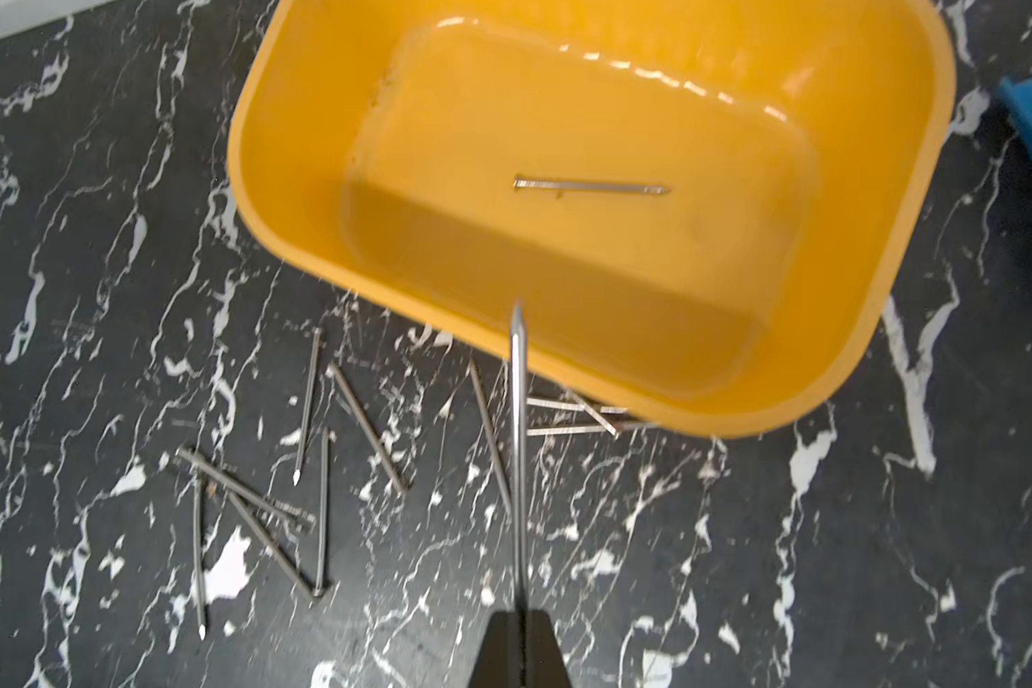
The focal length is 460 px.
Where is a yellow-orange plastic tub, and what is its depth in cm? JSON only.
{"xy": [747, 82], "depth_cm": 20.7}
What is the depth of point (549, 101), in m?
0.23
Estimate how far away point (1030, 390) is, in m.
0.19
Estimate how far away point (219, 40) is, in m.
0.28
